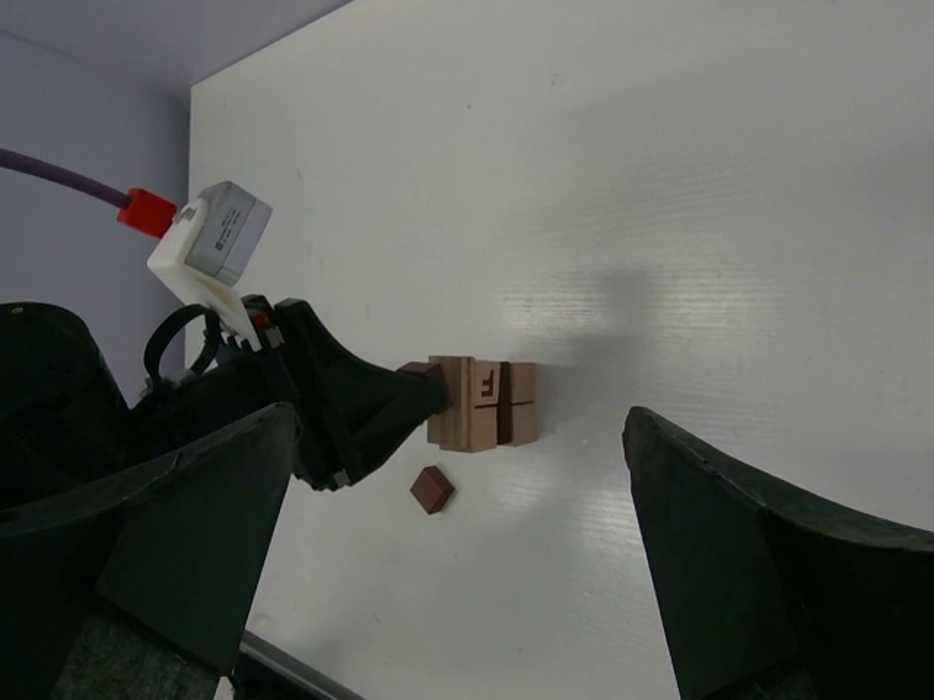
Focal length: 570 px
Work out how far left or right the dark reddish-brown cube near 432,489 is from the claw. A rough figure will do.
0.03 m left

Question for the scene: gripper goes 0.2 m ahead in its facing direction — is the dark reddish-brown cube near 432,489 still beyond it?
nope

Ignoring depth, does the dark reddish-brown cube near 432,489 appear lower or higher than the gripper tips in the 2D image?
lower

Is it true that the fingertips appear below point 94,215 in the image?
yep

